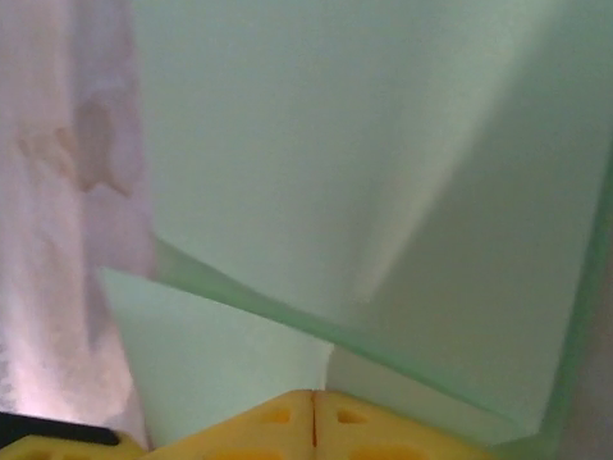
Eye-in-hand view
How far apart are the point at column 343, row 345 and the point at column 438, row 263 in real space, point to point? A rough figure will do. Estimated: 27 millimeters.
How far is the point at column 612, row 308 from where the picture was taken? A rough figure will do. 61 millimeters or so.
Relative to the camera, is the point at column 438, row 263 nearer than the point at column 92, row 54? True or false? true
Is the point at column 179, row 436 nearer the camera than the point at column 273, row 441, or is it the reverse? The point at column 273, row 441.
What's the distance to the point at column 357, row 78 from the camera position? A rough figure will do. Roughly 78 millimeters.
